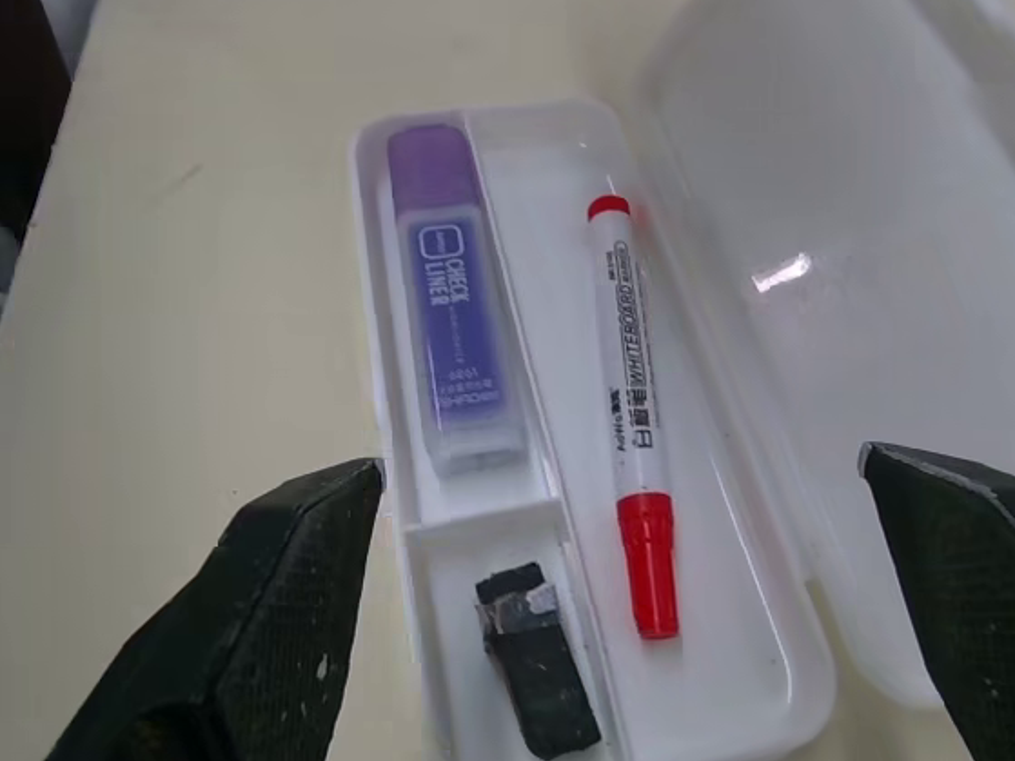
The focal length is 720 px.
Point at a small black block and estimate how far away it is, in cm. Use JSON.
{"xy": [532, 665], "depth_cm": 15.1}
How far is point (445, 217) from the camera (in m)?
0.21
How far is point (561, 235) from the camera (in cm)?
22.4
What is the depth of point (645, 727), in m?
0.16
